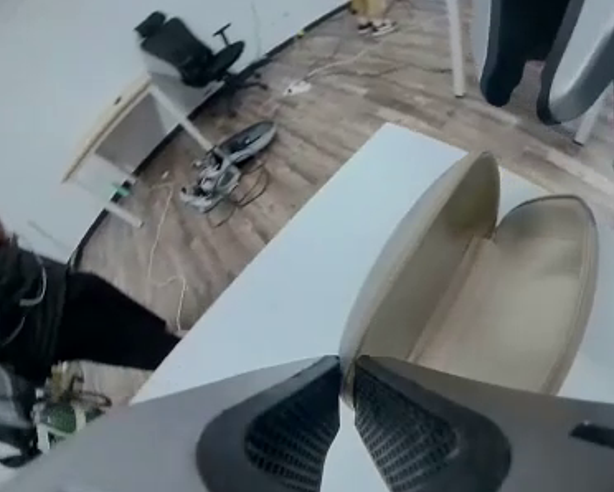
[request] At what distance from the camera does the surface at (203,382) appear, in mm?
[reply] Approximately 201 millimeters.
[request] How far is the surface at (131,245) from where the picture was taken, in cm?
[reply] Approximately 190.2 centimeters.
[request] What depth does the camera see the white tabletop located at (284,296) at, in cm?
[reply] Approximately 20.4 centimeters.
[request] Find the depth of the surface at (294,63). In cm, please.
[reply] Approximately 211.0 centimeters.
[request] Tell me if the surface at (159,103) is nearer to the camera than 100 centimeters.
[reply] No.
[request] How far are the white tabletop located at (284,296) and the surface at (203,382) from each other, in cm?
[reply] Approximately 10.7 centimeters.
